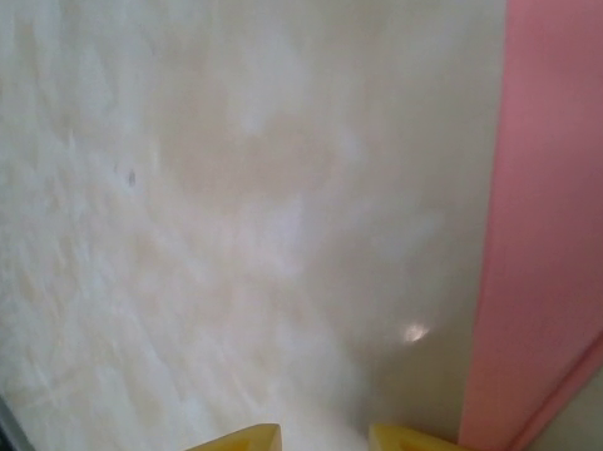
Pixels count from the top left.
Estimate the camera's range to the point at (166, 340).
~14.5 centimetres.
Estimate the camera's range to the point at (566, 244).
~6.4 centimetres.
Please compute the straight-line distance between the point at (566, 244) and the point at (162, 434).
~13.6 centimetres.
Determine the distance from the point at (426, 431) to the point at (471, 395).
~1.2 centimetres.
